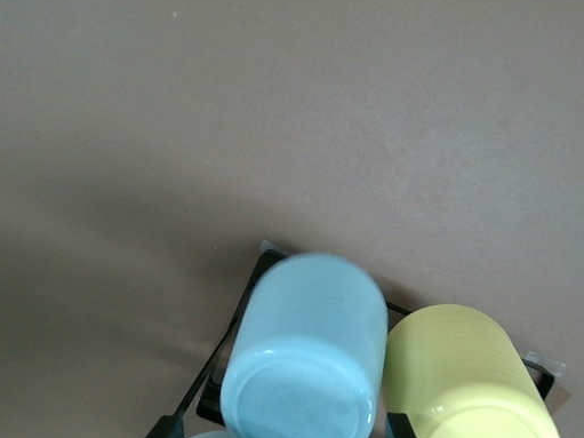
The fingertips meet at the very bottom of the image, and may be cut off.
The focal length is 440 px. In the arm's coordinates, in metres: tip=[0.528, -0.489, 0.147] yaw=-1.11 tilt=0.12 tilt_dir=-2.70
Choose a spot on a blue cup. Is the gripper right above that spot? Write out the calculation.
Blue cup: pixel (306, 361)
Going straight down, the gripper lands at: (285, 426)
Offset right in the picture ≈ 0.008 m
Offset up in the picture ≈ 0.026 m
Picture right, in the arm's axes = (cos(yaw), sin(yaw)) = (cos(-1.11), sin(-1.11)) = (0.445, -0.896)
Picture up, in the arm's axes = (-sin(yaw), cos(yaw)) = (0.896, 0.445)
Move = offset right × picture right + offset up × picture up = 0.008 × (0.445, -0.896) + 0.026 × (0.896, 0.445) = (0.027, 0.004) m
Goal = tip + move = (0.528, -0.489) + (0.027, 0.004) = (0.555, -0.485) m
Length of the move = √(0.027² + 0.004²) = 0.027 m
Lined up (within 0.02 m)? 0.027 ≥ 0.02, so no
